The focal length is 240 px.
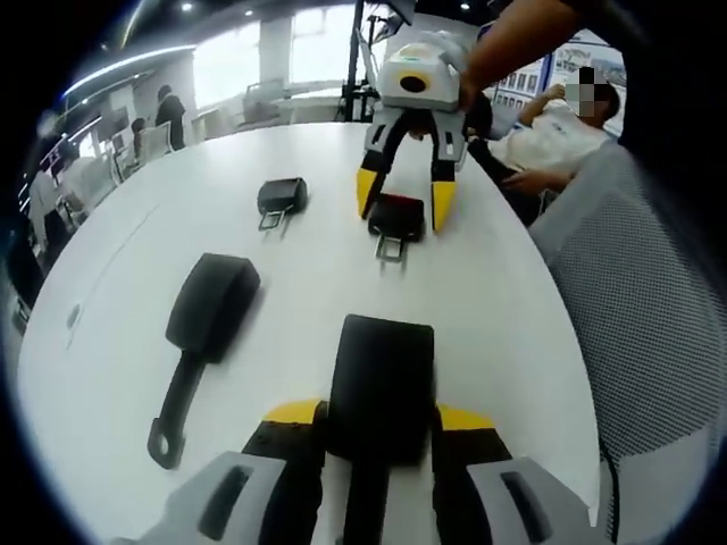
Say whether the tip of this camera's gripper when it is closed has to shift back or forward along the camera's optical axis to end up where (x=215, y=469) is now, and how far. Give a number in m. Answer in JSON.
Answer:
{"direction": "back", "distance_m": 0.070}

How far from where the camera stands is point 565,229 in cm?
23.0

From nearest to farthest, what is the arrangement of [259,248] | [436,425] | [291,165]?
[436,425] → [259,248] → [291,165]

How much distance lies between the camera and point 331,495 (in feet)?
0.299

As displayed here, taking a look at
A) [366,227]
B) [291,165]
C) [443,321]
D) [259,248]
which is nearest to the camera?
[443,321]

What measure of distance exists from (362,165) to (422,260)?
0.376 feet

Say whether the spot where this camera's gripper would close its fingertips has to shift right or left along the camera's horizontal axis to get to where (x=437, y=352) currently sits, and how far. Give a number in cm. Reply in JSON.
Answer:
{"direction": "right", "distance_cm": 3.7}

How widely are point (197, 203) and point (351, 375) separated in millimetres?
320

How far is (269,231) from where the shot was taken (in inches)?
8.45

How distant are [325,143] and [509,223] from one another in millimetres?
364

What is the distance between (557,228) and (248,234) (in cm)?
36.6

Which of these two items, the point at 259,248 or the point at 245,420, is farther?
the point at 259,248

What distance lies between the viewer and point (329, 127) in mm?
506

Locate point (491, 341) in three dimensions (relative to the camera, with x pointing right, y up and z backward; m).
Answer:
(0.084, -0.035, -0.159)

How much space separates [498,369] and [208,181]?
1.495 ft

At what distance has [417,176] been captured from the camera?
318 mm

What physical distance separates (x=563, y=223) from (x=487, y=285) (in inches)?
6.84

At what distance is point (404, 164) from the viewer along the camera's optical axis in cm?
34.7

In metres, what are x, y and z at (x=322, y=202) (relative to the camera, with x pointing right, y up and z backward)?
(-0.059, 0.100, -0.251)

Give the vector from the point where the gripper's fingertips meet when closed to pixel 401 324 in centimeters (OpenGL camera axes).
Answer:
(1.0, 4.3, -0.6)

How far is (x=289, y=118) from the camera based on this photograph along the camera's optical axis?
1.657 metres

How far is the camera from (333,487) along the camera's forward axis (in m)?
0.094

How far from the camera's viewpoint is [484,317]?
172 mm

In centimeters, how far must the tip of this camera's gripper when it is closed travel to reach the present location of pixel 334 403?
2.9

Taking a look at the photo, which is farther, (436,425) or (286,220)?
(286,220)

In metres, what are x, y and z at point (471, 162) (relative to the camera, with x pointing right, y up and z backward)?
(0.191, 0.257, -0.402)

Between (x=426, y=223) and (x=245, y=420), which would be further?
(x=426, y=223)
